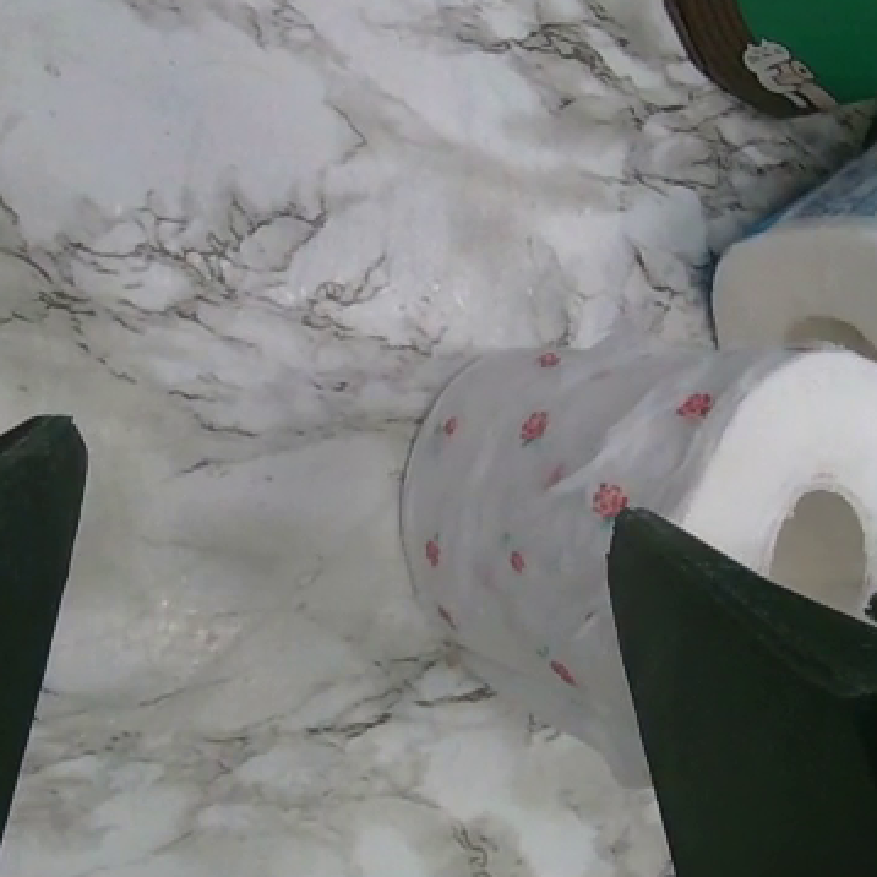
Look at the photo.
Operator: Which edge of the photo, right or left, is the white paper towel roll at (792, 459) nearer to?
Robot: right
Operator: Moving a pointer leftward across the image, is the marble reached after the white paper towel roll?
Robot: yes
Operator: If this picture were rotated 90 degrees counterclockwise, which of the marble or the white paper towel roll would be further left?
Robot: the marble
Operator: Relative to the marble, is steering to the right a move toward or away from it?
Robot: away from
